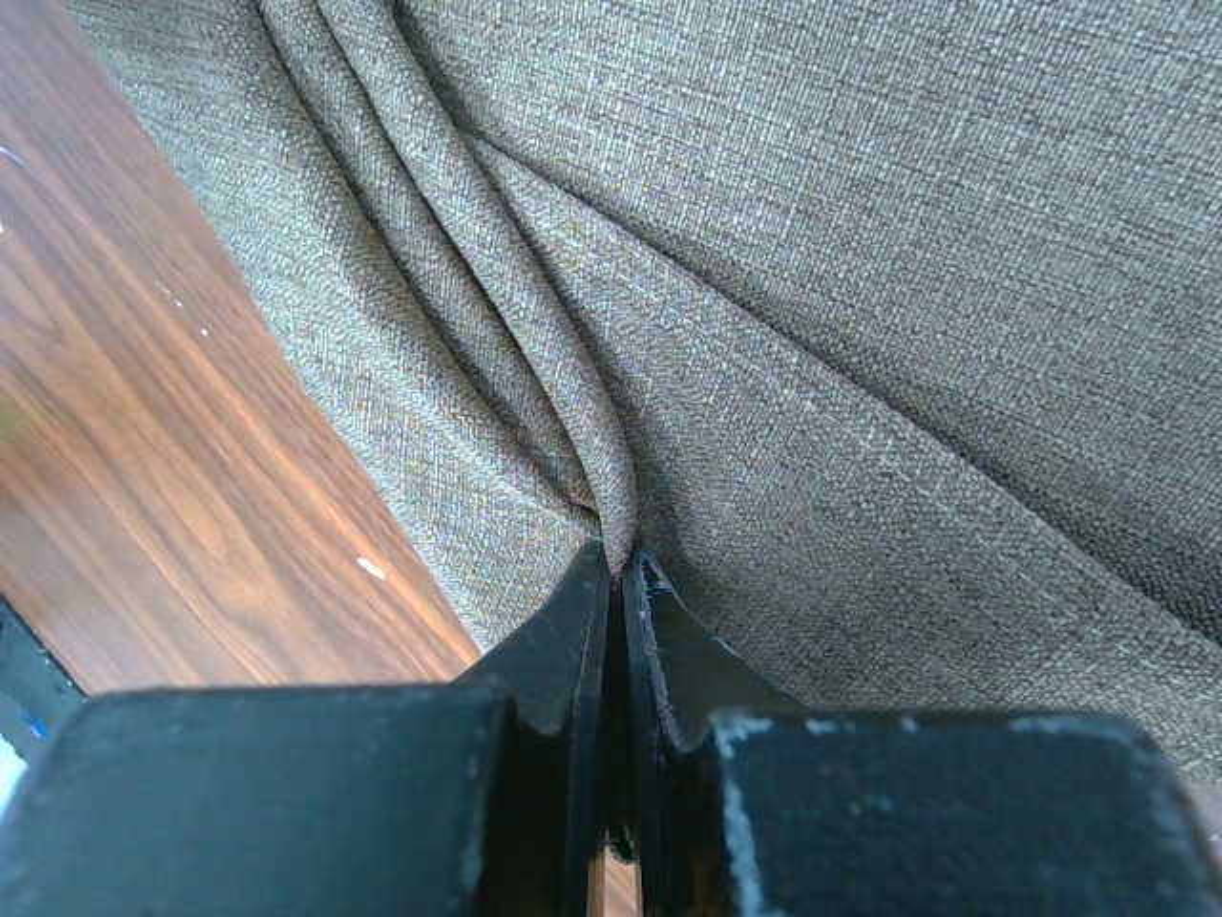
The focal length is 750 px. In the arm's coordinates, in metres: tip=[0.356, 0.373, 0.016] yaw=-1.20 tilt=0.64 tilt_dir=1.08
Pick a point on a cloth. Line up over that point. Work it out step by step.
Cloth: pixel (825, 300)
Where the gripper would land: (629, 550)
Offset right in the picture ≈ 0.035 m
Offset up in the picture ≈ 0.054 m
Picture right, in the arm's axes = (cos(yaw), sin(yaw)) = (cos(-1.20), sin(-1.20)) = (0.362, -0.932)
Picture up, in the arm's axes = (-sin(yaw), cos(yaw)) = (0.932, 0.362)
Move = offset right × picture right + offset up × picture up = 0.035 × (0.362, -0.932) + 0.054 × (0.932, 0.362) = (0.063, -0.013) m
New position = tip + move = (0.356, 0.373) + (0.063, -0.013) = (0.419, 0.360) m
Distance to move = √(0.063² + (-0.013)²) = 0.064 m
Already lined up (within 0.02 m)? 0.064 ≥ 0.02, so no
